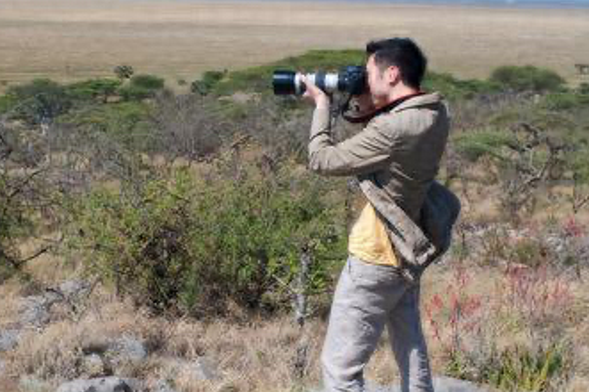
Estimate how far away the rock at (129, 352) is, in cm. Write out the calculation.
Edge pixels: (106, 351), (147, 351)
Physical size ≈ 29.4 cm
Apparent size = 147 - 106 = 41 px
Focal length ≈ 910 px
Depth = focal length · physical size / apparent size = 910 · 29.4 / 41 = 652.5 cm
